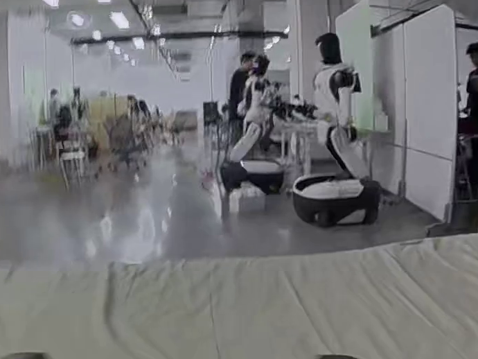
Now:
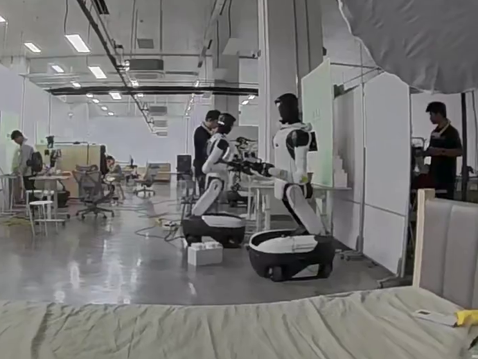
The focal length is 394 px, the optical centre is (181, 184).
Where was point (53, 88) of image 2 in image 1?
[74, 39]
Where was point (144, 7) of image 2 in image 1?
out of view
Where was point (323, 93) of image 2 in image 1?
[358, 34]
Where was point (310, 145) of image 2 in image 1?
[354, 87]
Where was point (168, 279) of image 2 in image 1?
[206, 228]
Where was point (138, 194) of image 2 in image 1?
[166, 142]
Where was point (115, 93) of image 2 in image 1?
[138, 41]
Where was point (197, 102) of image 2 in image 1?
[221, 47]
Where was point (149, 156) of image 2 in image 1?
[175, 103]
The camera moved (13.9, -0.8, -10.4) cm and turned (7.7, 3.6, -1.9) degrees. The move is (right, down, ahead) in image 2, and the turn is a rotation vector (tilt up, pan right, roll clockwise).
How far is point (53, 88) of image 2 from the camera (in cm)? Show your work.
Match in image 1: (74, 39)
Lens distortion: too large to triangulate
Estimated depth ≈ 765.5 cm
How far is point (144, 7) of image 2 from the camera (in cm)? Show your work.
Match in image 1: out of view, so can't triangulate
Estimated depth ≈ 806.5 cm
